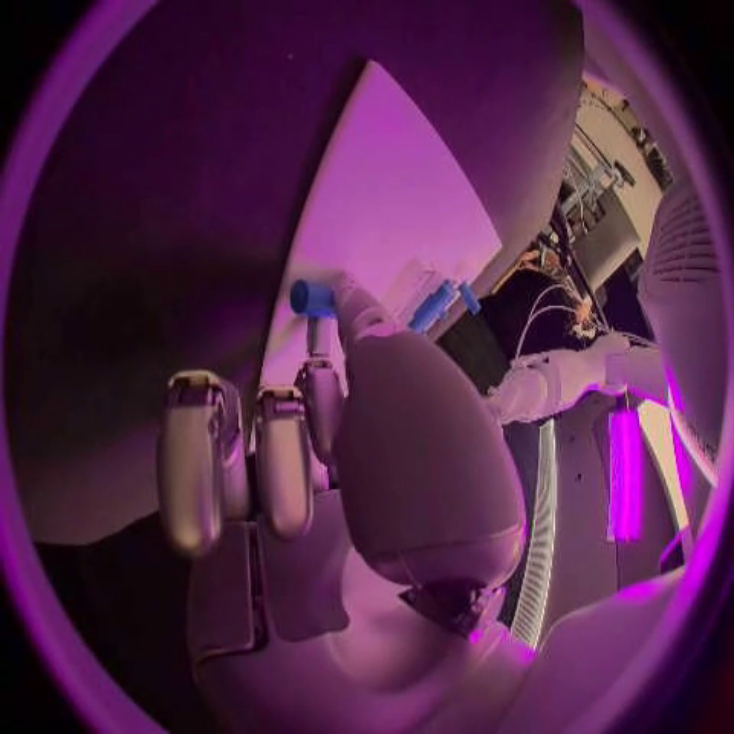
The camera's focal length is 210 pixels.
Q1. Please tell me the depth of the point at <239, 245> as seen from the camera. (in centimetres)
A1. Around 6.7 cm.

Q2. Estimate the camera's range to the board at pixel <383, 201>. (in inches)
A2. Around 3.6 in.

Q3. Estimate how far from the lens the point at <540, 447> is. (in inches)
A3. Around 90.9 in.

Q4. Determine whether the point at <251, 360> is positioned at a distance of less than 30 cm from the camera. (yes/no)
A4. Yes.

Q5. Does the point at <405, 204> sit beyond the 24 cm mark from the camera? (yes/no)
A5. No.

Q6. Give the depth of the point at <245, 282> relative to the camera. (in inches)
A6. Around 3.2 in.

